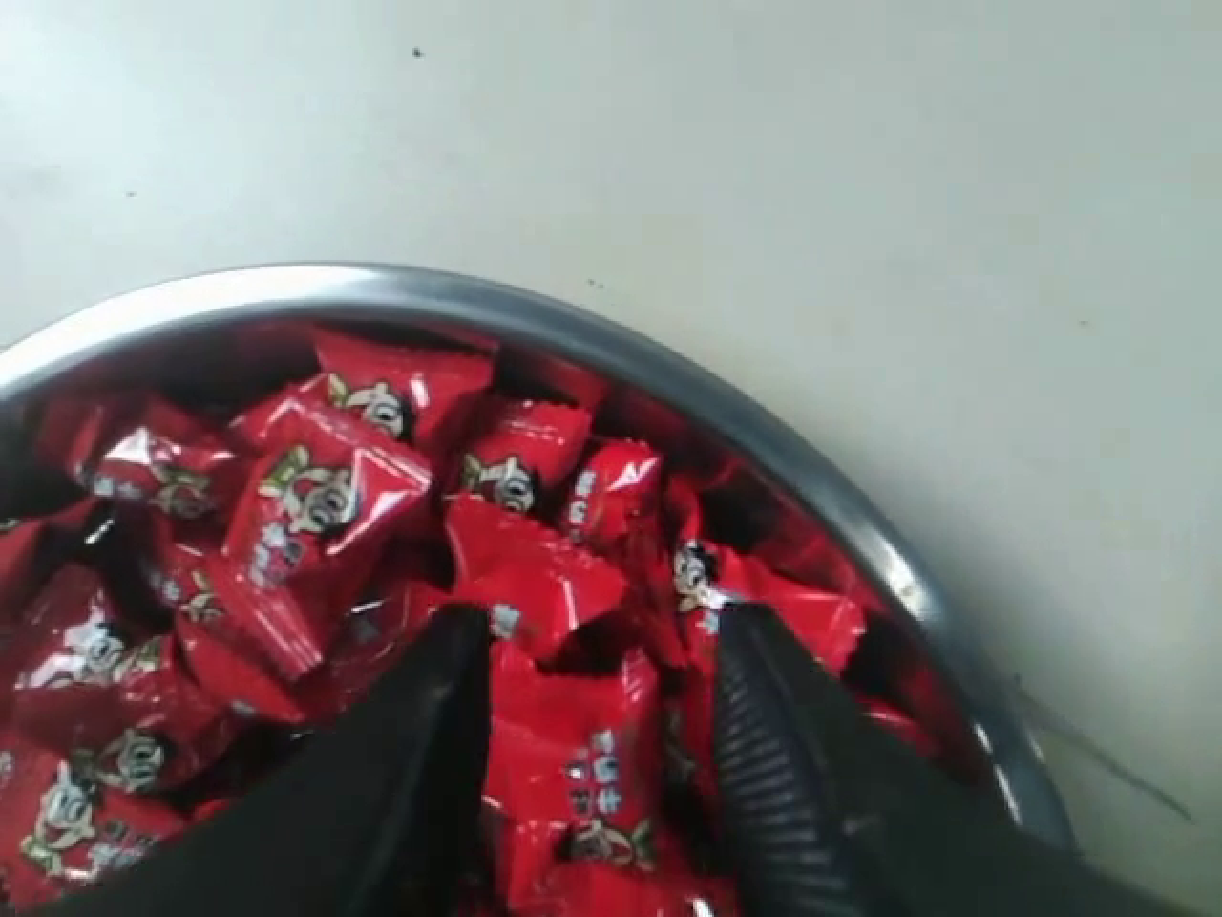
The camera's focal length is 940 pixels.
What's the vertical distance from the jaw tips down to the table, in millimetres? About 61 mm.
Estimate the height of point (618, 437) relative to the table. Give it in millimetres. About 15 mm.
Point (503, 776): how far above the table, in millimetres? About 23 mm.
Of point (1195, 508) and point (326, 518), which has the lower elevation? Point (1195, 508).
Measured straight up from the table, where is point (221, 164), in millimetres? About 0 mm.
